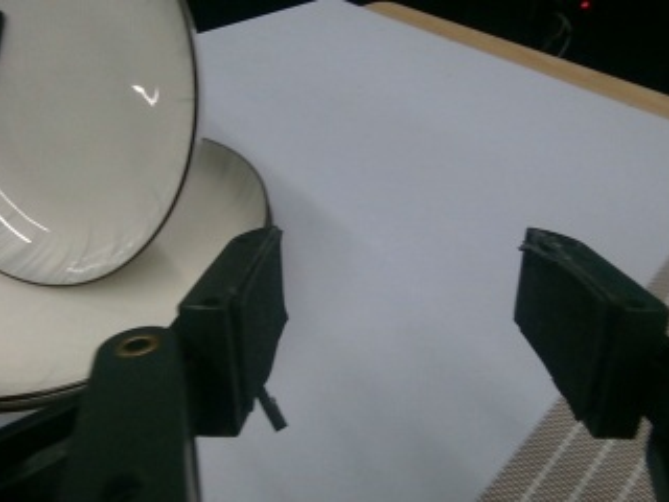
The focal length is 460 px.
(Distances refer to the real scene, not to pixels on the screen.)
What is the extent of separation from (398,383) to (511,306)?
0.248ft

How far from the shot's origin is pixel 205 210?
0.275 metres

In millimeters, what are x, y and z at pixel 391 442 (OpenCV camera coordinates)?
(24, 79, 186)

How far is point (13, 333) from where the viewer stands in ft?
0.732

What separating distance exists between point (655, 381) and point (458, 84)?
0.394m

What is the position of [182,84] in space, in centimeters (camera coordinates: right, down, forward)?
(-6.8, -7.6, 21.0)

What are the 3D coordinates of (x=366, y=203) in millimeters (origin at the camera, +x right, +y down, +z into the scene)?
(22, -31, 295)

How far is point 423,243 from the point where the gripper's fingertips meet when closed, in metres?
0.160

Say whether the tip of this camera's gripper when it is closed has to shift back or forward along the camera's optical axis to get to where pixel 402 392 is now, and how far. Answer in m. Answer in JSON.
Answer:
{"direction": "forward", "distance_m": 0.089}

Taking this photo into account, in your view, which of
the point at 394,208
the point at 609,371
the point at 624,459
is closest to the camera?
the point at 609,371

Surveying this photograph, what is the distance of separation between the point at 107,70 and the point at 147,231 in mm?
83

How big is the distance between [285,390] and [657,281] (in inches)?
8.19

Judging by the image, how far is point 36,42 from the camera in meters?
0.238

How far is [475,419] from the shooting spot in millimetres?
190

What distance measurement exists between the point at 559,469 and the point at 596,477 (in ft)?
0.047

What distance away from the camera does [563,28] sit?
5.385 ft

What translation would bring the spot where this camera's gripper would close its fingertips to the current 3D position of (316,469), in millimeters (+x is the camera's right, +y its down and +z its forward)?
(-23, 80, 68)

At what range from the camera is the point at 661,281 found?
238 mm

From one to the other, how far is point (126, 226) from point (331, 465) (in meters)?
0.149

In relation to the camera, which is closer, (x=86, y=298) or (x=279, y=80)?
(x=86, y=298)

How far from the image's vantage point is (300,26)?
52.3 centimetres

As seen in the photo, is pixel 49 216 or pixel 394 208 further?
pixel 394 208

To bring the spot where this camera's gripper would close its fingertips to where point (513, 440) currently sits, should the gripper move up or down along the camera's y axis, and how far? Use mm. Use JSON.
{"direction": "down", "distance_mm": 72}

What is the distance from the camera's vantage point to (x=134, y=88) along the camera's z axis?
0.742 feet

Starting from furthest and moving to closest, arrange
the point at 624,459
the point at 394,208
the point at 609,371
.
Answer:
the point at 394,208 > the point at 624,459 > the point at 609,371

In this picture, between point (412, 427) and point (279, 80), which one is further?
point (279, 80)

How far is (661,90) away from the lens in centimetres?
138.6
